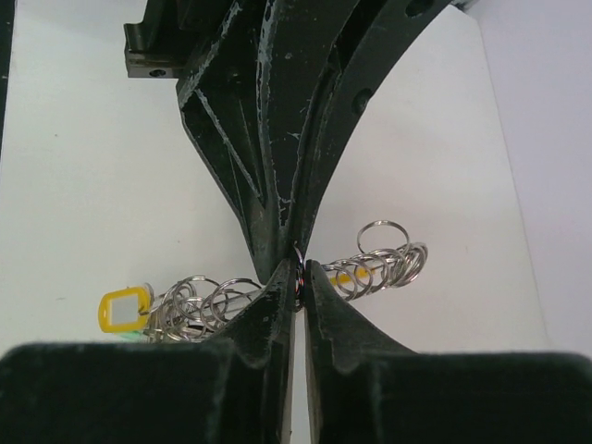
* **depth at the spot at <454, 50> (centimetres):** 65.8
* **depth at the spot at <527, 326> (centimetres):** 57.6
* **depth at the spot at <343, 204> (centimetres):** 43.6
* **depth at the spot at <190, 43> (centimetres):** 13.9
* **depth at the spot at <584, 125> (centimetres):** 57.3
* **depth at the spot at <461, 30> (centimetres):** 68.5
* **the spot at <351, 160> distance from viewpoint (centimetres):** 45.9
* **d(the spot at <343, 204>, the spot at <190, 43>) (centimetres):** 31.3
